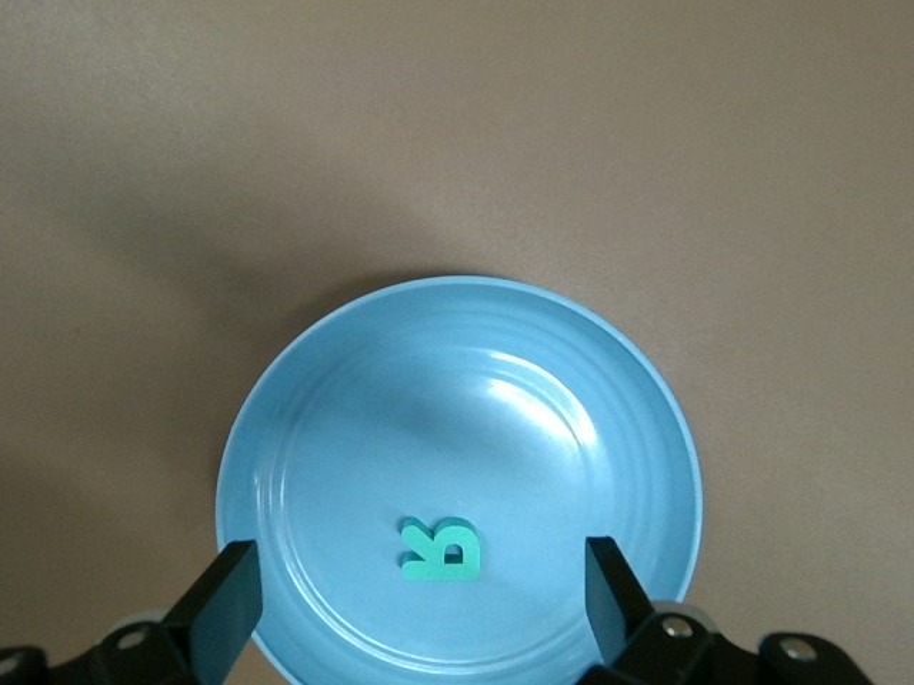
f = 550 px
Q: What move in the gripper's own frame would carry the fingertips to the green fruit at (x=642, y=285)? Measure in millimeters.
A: No green fruit in this image.
